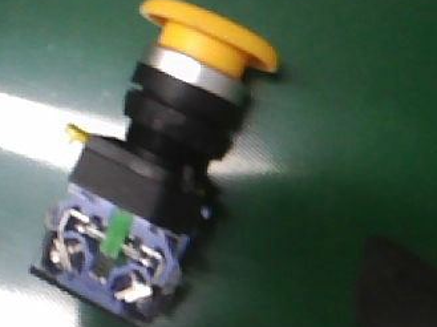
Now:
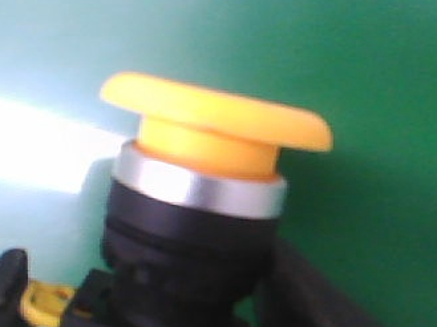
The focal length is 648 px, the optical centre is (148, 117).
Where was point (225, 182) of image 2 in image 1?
moved
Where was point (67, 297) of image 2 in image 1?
on the gripper
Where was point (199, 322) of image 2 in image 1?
on the gripper
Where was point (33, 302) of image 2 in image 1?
on the gripper
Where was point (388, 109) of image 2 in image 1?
out of view
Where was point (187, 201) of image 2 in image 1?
moved
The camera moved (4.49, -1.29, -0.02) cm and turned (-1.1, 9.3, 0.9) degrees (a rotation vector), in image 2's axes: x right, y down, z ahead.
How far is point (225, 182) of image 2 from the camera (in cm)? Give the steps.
In image 1: it moved, so can't triangulate
Depth by eye: about 9.7 cm
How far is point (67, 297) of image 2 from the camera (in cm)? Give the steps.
In image 1: it moves with the camera, so can't triangulate
Depth by eye: about 9.4 cm
